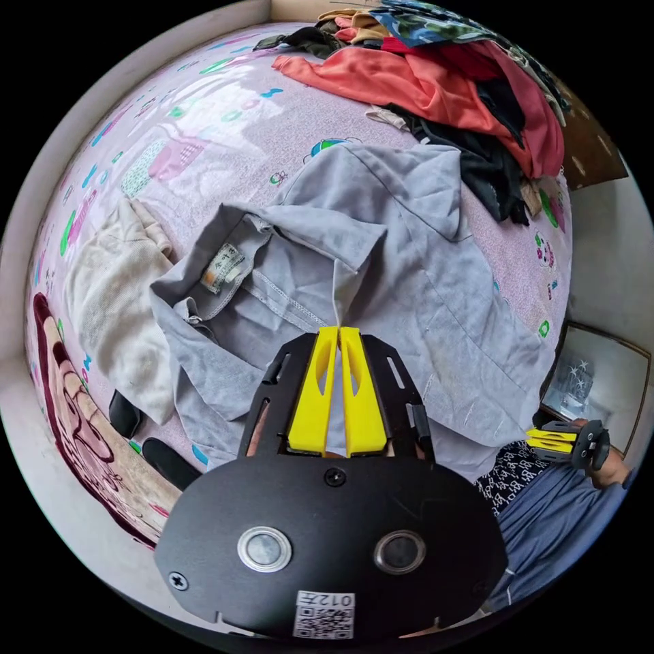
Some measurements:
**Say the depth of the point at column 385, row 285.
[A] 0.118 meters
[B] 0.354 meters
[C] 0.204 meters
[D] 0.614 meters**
[C] 0.204 meters

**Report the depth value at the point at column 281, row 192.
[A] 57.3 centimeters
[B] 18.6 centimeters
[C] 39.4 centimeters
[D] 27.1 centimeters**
[B] 18.6 centimeters

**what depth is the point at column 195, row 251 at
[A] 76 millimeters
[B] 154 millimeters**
[B] 154 millimeters

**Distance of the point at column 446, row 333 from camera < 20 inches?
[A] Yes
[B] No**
[A] Yes

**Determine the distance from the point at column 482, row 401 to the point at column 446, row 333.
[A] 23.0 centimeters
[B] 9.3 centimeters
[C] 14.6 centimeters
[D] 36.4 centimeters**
[C] 14.6 centimeters

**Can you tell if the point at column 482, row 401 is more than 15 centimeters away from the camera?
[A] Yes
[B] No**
[A] Yes

